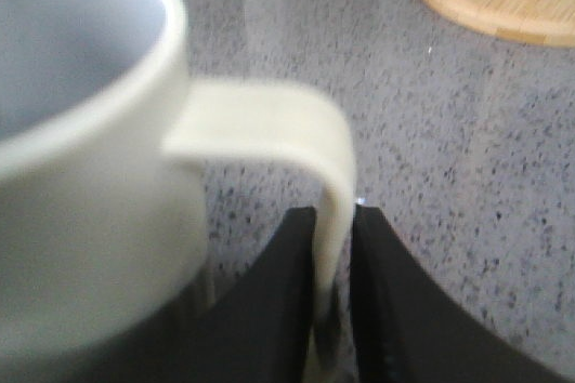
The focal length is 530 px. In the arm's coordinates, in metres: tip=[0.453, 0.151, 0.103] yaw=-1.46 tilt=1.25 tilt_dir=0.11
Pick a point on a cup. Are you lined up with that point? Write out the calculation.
Cup: at (76, 140)
Going straight down, the gripper lands at: (342, 262)
Offset right in the picture ≈ -0.031 m
Offset up in the picture ≈ -0.022 m (measured parallel to the ground, though from here the point appears above the landing spot)
Picture right, in the arm's axes = (cos(yaw), sin(yaw)) = (cos(-1.46), sin(-1.46)) = (0.111, -0.994)
Picture up, in the arm's axes = (-sin(yaw), cos(yaw)) = (0.994, 0.111)
Move = offset right · picture right + offset up · picture up = -0.031 · (0.111, -0.994) + (-0.022) · (0.994, 0.111) = (-0.025, 0.028) m
Target = tip + move = (0.453, 0.151) + (-0.025, 0.028) = (0.428, 0.179) m
Length of the move = √((-0.025)² + 0.028²) = 0.038 m
Lined up (within 0.02 m)? 0.038 ≥ 0.02, so no
